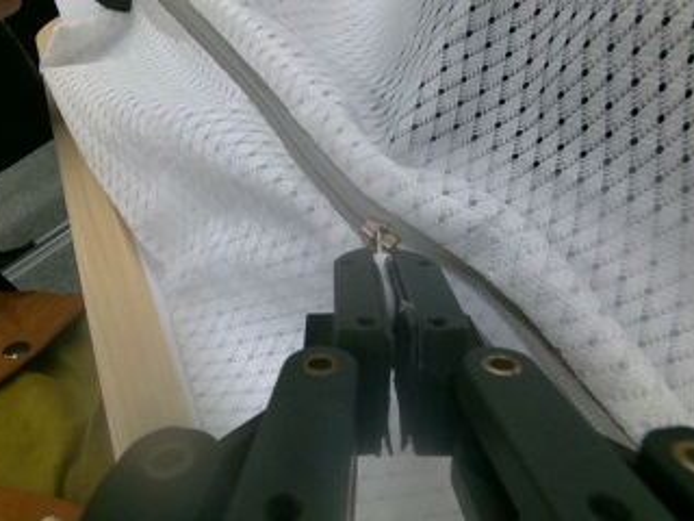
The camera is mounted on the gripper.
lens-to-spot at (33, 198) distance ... 143.5 cm
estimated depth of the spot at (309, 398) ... 6.2 cm
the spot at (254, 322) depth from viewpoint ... 16.9 cm
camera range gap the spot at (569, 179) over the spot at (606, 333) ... 3.1 cm
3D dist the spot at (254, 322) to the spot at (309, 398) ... 11.1 cm
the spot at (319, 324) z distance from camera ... 8.8 cm
